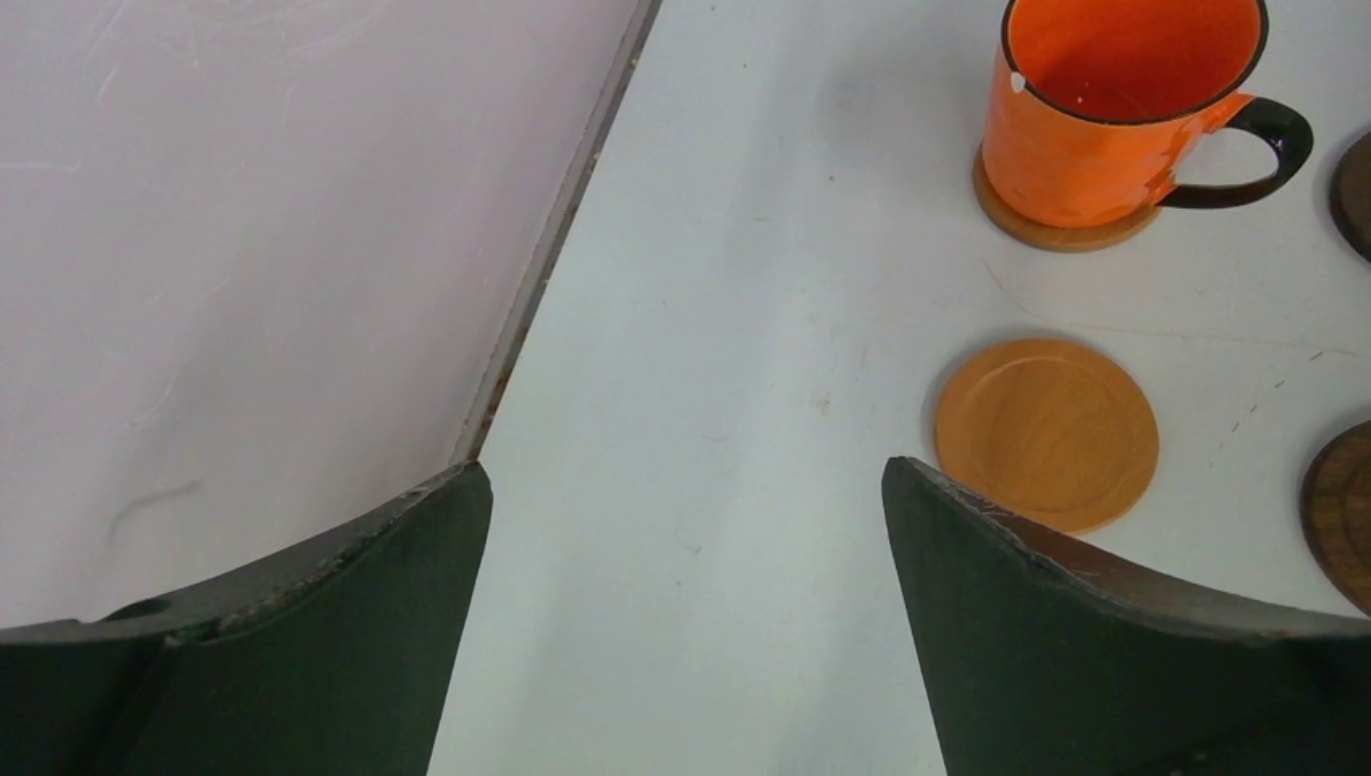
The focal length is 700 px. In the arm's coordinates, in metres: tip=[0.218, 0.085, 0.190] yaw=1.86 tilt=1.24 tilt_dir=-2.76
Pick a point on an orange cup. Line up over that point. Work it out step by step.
Orange cup: pixel (1121, 71)
Where the gripper would land: (796, 569)
Offset right in the image ≈ 0.165 m
Offset up in the image ≈ 0.209 m
Image right, in the arm's axes = (cos(yaw), sin(yaw)) = (cos(1.86), sin(1.86)) = (-0.285, 0.958)
Image up, in the arm's axes = (-sin(yaw), cos(yaw)) = (-0.958, -0.285)
Move = offset right · image right + offset up · image up = 0.165 · (-0.285, 0.958) + 0.209 · (-0.958, -0.285) = (-0.247, 0.099) m
New position = tip + move = (0.218, 0.085) + (-0.247, 0.099) = (-0.029, 0.184) m
Length of the move = √((-0.247)² + 0.099²) = 0.266 m
Already lined up (within 0.02 m)? 0.266 ≥ 0.02, so no
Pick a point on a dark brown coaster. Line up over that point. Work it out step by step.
Dark brown coaster: pixel (1334, 500)
Where the gripper would land: (796, 569)
Offset right in the image ≈ 0.212 m
Offset up in the image ≈ 0.018 m
Image right, in the arm's axes = (cos(yaw), sin(yaw)) = (cos(1.86), sin(1.86)) = (-0.285, 0.958)
Image up, in the arm's axes = (-sin(yaw), cos(yaw)) = (-0.958, -0.285)
Move = offset right · image right + offset up · image up = 0.212 · (-0.285, 0.958) + 0.018 · (-0.958, -0.285) = (-0.078, 0.198) m
New position = tip + move = (0.218, 0.085) + (-0.078, 0.198) = (0.140, 0.283) m
Length of the move = √((-0.078)² + 0.198²) = 0.213 m
Already lined up (within 0.02 m)? 0.213 ≥ 0.02, so no
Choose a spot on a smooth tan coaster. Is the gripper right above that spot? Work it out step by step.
Smooth tan coaster: pixel (1045, 424)
Where the gripper would land: (796, 569)
Offset right in the image ≈ 0.113 m
Offset up in the image ≈ 0.057 m
Image right, in the arm's axes = (cos(yaw), sin(yaw)) = (cos(1.86), sin(1.86)) = (-0.285, 0.958)
Image up, in the arm's axes = (-sin(yaw), cos(yaw)) = (-0.958, -0.285)
Move = offset right · image right + offset up · image up = 0.113 · (-0.285, 0.958) + 0.057 · (-0.958, -0.285) = (-0.087, 0.092) m
New position = tip + move = (0.218, 0.085) + (-0.087, 0.092) = (0.131, 0.177) m
Length of the move = √((-0.087)² + 0.092²) = 0.127 m
Lined up (within 0.02 m)? 0.127 ≥ 0.02, so no
